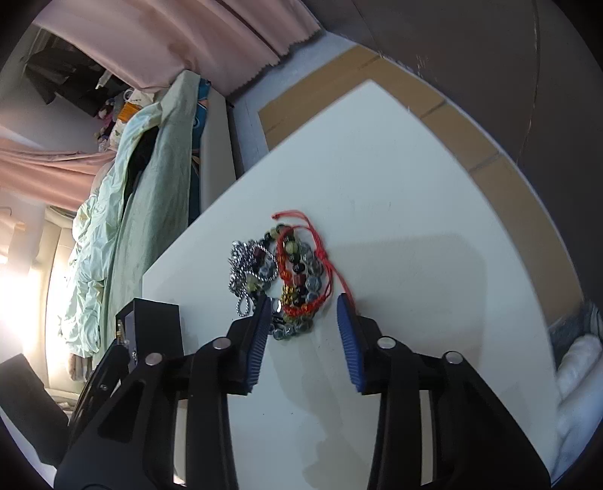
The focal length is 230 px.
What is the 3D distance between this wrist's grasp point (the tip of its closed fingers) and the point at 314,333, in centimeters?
2.8

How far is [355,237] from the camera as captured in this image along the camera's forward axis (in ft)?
0.473

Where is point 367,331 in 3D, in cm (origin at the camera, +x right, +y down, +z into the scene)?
(2.7, 3.6, 8.7)

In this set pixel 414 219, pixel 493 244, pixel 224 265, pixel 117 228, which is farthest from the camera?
pixel 117 228

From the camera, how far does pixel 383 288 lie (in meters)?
0.126

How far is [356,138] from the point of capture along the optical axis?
16.2 centimetres

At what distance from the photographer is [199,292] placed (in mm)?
228

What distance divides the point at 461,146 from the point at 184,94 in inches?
45.26

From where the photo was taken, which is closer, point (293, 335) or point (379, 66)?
point (293, 335)

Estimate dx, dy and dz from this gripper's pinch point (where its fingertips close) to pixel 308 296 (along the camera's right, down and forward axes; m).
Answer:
(0.003, -0.002, 0.016)

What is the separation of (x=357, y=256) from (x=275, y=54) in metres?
1.575

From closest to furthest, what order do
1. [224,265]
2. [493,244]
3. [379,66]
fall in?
[493,244], [224,265], [379,66]

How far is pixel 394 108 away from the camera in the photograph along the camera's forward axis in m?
0.148

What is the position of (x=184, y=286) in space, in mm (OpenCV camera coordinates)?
(-142, 54, 251)

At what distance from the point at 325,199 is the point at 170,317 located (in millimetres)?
219

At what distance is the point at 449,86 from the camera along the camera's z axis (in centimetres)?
49.0

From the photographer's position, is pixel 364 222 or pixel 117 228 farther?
pixel 117 228

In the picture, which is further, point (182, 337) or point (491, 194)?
point (491, 194)

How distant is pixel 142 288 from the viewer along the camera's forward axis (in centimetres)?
33.6

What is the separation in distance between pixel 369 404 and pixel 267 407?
0.272 feet

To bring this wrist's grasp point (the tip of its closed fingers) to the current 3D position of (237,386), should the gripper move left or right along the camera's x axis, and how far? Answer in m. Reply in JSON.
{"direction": "left", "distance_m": 0.022}

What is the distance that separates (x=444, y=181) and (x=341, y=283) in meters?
0.090

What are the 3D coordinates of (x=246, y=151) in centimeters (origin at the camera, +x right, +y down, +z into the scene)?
(-28.0, -45.4, 107.9)

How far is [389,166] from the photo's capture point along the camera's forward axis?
14.1 cm

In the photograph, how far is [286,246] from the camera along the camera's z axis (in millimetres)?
160

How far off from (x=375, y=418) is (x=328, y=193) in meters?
0.155

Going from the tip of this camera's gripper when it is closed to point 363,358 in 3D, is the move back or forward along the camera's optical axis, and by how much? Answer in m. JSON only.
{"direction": "back", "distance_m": 0.057}
